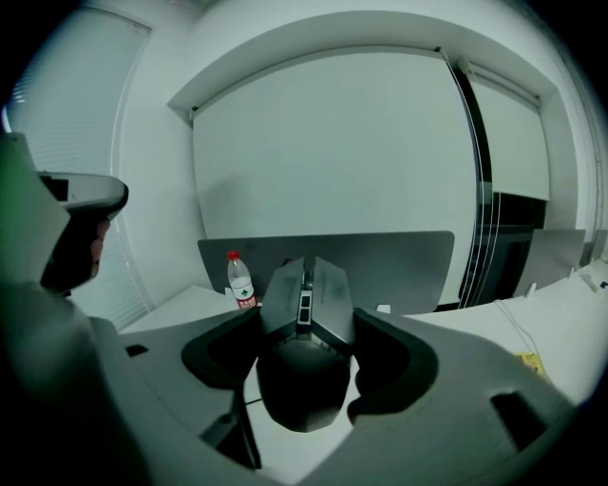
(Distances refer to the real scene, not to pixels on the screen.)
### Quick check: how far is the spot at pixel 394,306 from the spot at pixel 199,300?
Looks like 70.6 centimetres.

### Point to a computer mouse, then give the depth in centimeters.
306,300, 10.0 centimetres

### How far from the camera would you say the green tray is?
There isn't a green tray in this view.

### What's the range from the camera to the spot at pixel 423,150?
I'd estimate 33.4 centimetres.

